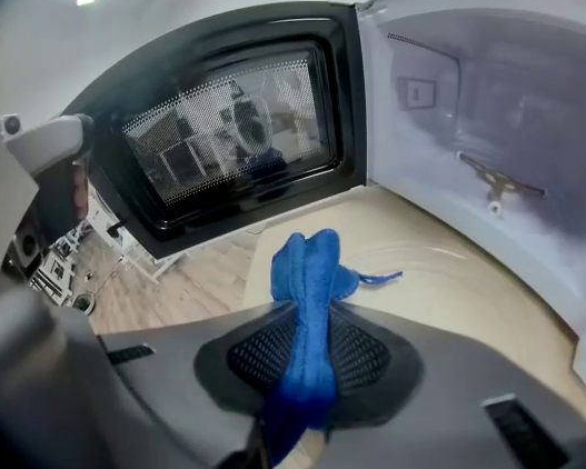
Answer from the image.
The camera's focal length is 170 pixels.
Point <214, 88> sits 13 cm from the camera.
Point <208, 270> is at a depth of 130 cm.
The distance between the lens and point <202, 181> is 19 cm.
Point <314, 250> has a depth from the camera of 12 cm.
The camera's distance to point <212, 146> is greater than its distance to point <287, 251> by 4 cm.
